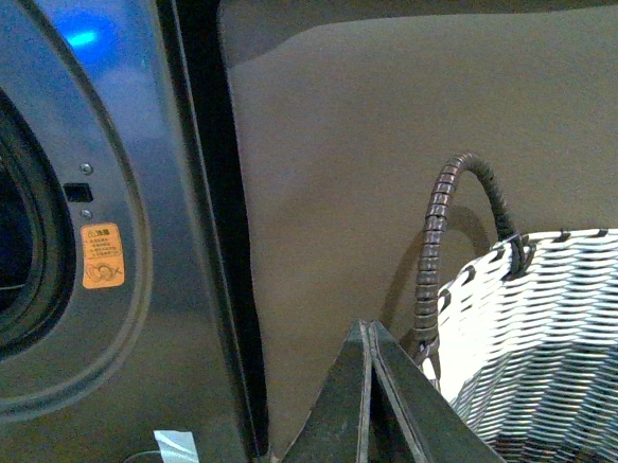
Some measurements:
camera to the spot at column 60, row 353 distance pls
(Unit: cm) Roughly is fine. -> ~40 centimetres
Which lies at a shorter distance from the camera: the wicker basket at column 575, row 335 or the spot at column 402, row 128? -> the spot at column 402, row 128
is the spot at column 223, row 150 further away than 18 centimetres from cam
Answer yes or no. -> yes
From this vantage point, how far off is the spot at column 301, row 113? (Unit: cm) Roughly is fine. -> ~30 centimetres
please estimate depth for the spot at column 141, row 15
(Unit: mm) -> ~253 millimetres
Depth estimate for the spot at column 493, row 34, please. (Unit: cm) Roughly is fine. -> ~26 centimetres
